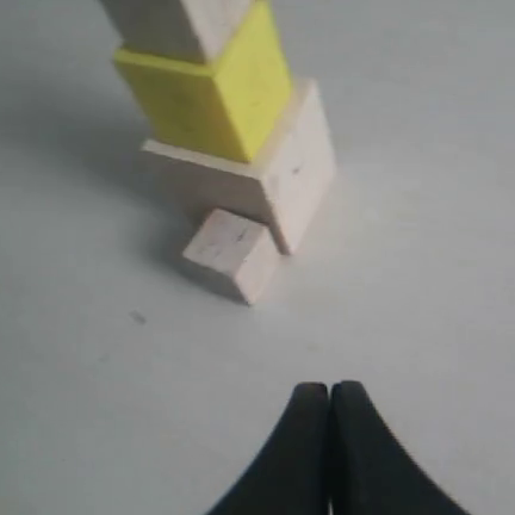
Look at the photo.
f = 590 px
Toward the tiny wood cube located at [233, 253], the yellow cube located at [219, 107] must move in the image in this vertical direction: down.
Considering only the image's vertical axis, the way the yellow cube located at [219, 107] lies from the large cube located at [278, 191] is up.
